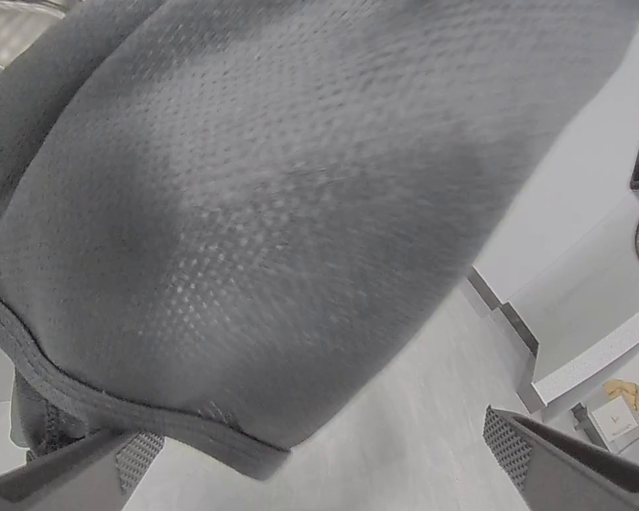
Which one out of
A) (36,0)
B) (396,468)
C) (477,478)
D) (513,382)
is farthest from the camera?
(513,382)

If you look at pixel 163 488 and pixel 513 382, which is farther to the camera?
pixel 513 382

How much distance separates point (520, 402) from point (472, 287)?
37.67 inches

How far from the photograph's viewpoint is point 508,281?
2.240 meters

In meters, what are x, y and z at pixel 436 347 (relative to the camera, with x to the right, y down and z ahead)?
(0.460, 0.365, 1.304)

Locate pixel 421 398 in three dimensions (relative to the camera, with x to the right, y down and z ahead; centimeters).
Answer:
(31.4, 44.3, 100.0)

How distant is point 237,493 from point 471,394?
1068 mm

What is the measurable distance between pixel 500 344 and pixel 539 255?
70.7 centimetres

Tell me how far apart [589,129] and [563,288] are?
1.094 metres

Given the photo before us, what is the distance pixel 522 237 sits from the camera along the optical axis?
214.8 cm

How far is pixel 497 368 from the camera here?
5.314 ft

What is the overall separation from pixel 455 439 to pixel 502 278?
5.272ft

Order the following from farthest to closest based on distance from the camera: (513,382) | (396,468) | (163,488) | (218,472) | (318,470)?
(513,382)
(396,468)
(318,470)
(218,472)
(163,488)

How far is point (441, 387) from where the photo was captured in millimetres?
1127

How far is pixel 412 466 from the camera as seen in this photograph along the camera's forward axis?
0.766 metres

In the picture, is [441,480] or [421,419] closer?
[441,480]

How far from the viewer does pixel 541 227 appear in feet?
6.795

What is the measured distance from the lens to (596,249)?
6.345ft

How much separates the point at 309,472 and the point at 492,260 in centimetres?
210.5

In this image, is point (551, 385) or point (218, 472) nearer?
point (218, 472)

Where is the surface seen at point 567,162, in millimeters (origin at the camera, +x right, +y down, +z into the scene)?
(1627, -599, 1906)

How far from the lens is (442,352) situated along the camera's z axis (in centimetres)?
131.3

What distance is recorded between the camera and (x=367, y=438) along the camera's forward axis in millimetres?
743
